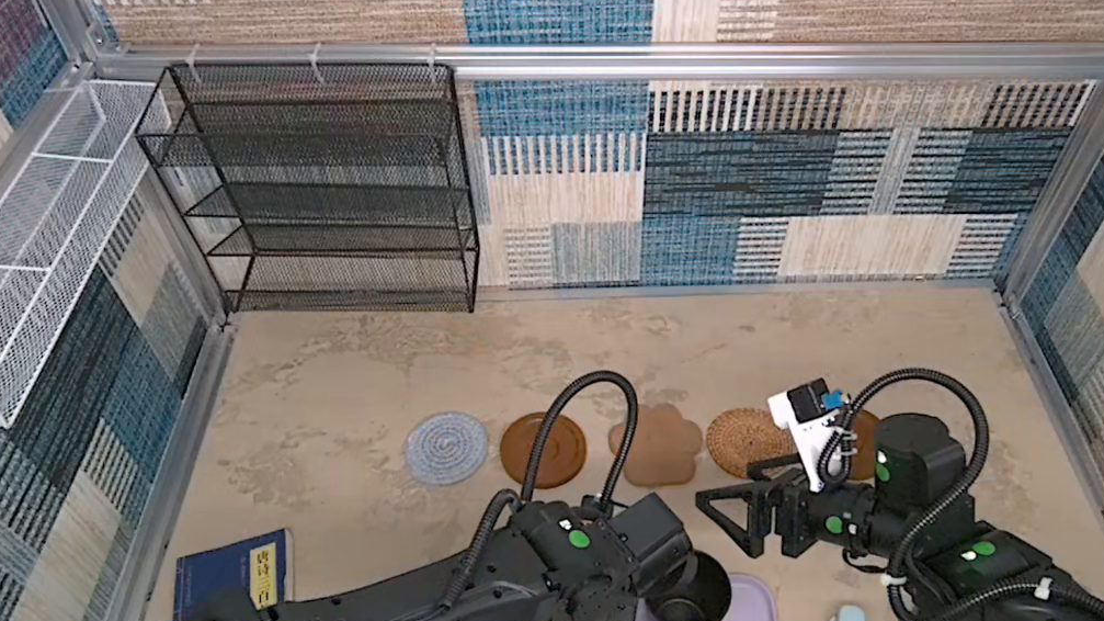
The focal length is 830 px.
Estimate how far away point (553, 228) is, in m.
1.183
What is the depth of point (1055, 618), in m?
0.550
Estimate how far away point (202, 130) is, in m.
1.008
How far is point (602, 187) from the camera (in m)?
1.135
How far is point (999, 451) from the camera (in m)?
1.047
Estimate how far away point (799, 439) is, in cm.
72.8
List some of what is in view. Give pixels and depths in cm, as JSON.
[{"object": "black wire mesh shelf", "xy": [306, 188], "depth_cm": 112.1}]
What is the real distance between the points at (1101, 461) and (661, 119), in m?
0.719
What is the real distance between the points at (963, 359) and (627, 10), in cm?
64.8
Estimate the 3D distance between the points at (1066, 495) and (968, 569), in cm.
51.0
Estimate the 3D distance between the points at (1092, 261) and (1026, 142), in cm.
17.7
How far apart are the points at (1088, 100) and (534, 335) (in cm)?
76.8
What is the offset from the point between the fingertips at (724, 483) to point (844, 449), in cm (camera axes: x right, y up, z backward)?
9.0, 4.1, 8.7
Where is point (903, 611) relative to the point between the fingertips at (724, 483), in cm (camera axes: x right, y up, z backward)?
10.6, -7.3, 18.0
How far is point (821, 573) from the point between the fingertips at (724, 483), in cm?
22.8
